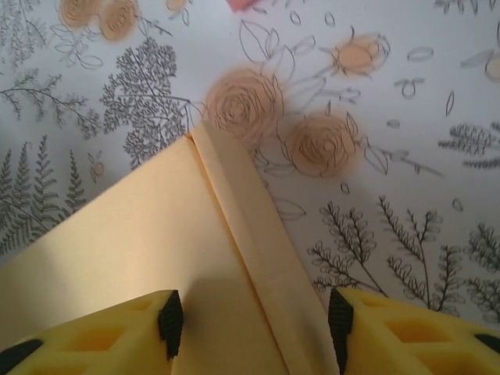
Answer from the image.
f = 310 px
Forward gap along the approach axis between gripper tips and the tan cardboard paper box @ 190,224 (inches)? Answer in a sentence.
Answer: Only counting the approach direction, the tan cardboard paper box @ 190,224 is forward of the fingertip plane by 0.5 inches.
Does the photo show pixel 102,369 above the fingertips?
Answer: No.
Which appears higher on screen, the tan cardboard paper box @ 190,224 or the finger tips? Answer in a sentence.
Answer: In the image, the tan cardboard paper box @ 190,224 appears higher than the finger tips.
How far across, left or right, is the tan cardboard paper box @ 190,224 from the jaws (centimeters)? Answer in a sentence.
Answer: Relative to the jaws, the side-to-side position of the tan cardboard paper box @ 190,224 is 2.1 centimeters to the left.
